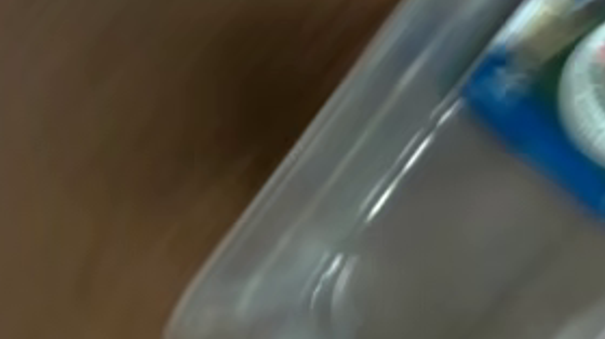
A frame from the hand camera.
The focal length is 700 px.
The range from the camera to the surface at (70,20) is 15.3 inches.
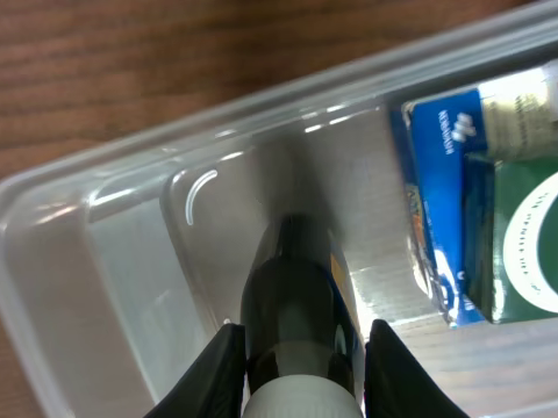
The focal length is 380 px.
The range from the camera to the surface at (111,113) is 7.4 inches.
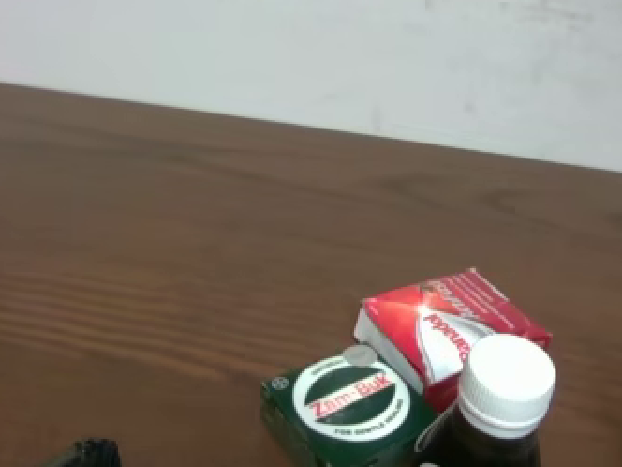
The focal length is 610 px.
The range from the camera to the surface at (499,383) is 7.4 inches.
